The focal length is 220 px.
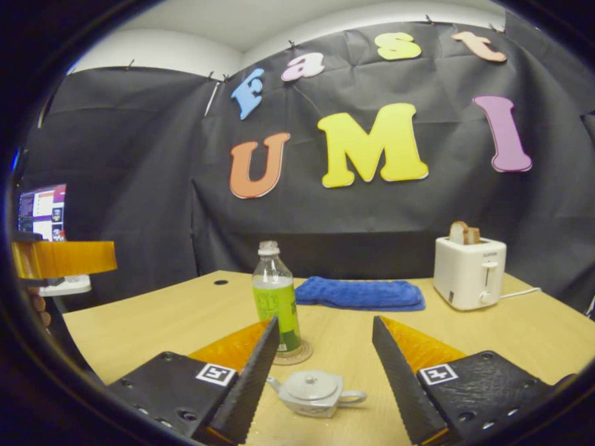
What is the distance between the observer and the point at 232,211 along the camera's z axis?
91.9 cm

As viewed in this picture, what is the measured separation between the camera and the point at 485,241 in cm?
36.4

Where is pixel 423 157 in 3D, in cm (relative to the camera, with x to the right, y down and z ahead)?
(36.9, -22.9, 54.2)

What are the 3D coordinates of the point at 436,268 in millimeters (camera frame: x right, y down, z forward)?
(382, 147, 500)

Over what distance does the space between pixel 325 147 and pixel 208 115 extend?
946 mm

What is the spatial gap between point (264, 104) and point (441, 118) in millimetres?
798

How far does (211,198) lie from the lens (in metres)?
0.983

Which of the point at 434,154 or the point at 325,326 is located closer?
the point at 325,326

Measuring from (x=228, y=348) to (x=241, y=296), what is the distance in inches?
22.21

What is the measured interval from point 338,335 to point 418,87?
2.916 ft

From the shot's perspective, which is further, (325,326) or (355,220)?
(355,220)

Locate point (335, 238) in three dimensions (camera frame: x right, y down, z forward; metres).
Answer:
(0.122, 0.057, 0.691)

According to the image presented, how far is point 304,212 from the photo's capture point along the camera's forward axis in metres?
0.748

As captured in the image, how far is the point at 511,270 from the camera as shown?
0.407 metres

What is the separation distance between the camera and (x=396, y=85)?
0.581 m

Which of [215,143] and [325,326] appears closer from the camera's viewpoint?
[325,326]

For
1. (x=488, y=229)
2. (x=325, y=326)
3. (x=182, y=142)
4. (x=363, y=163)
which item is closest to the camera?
(x=325, y=326)

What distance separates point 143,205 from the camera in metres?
0.871

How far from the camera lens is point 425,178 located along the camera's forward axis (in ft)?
1.778

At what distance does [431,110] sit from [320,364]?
0.816 m

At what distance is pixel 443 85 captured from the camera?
0.477 meters

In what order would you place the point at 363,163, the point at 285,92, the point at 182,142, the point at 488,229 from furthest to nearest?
the point at 182,142 → the point at 285,92 → the point at 363,163 → the point at 488,229

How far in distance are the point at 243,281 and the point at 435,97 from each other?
1.022m
